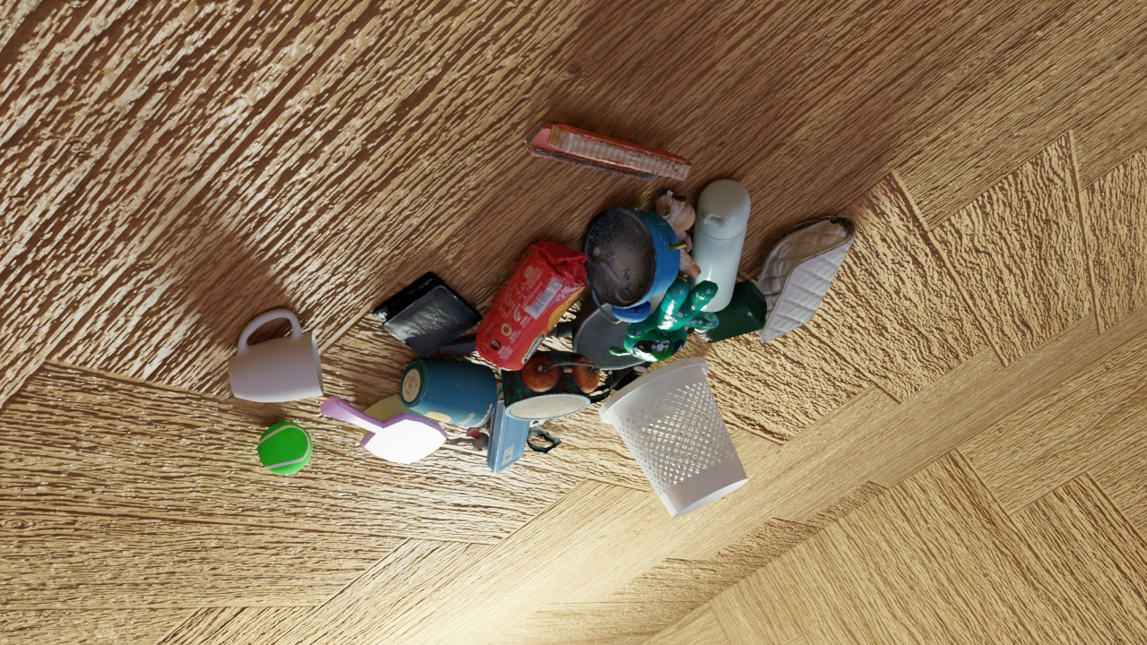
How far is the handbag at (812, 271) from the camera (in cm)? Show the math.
Edge pixels: (828, 216), (762, 342)
True size ≈ 21.1 cm
Apparent size = √((828 - 762)² + (342 - 216)²) = 142 px
Focal length ≈ 820 px
Distance = focal length × true size / apparent size = 820 × 21.1 / 142 = 121.8 cm
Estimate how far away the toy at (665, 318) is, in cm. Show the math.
Edge pixels: (637, 359), (715, 283)
True size ≈ 14.2 cm
Apparent size = √((715 - 637)² + (359 - 283)²) = 109 px
Distance = focal length × true size / apparent size = 820 × 14.2 / 109 = 106.8 cm
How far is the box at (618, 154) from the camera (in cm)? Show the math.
Edge pixels: (530, 135), (689, 172)
True size ≈ 17.1 cm
Apparent size = √((689 - 530)² + (172 - 135)²) = 163 px
Distance = focal length × true size / apparent size = 820 × 17.1 / 163 = 86.0 cm
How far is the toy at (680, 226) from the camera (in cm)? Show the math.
Edge pixels: (665, 191), (698, 275)
True size ≈ 11.1 cm
Apparent size = √((698 - 665)² + (275 - 191)²) = 90 px
Distance = focal length × true size / apparent size = 820 × 11.1 / 90 = 101.1 cm
